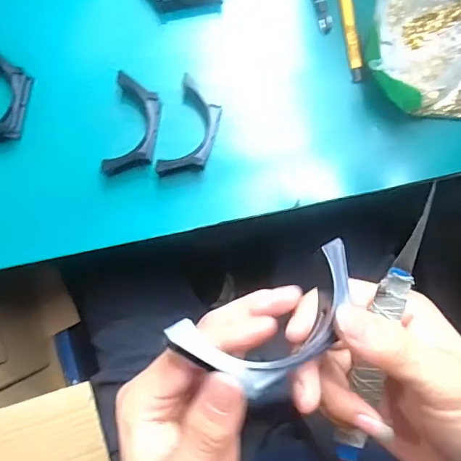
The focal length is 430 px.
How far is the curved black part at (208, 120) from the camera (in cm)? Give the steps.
Edge pixels: (190, 76), (160, 176)
Physical size: about 9.4 cm
Apparent size = sqrt((190 - 160)^2 + (176 - 76)^2) = 104 px
Distance = focal length * physical size / apparent size = 430 * 9.4 / 104 = 38.9 cm
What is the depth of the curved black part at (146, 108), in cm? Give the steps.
Edge pixels: (127, 73), (108, 176)
Physical size: about 9.4 cm
Apparent size = sqrt((127 - 108)^2 + (176 - 73)^2) = 105 px
Distance = focal length * physical size / apparent size = 430 * 9.4 / 105 = 38.5 cm
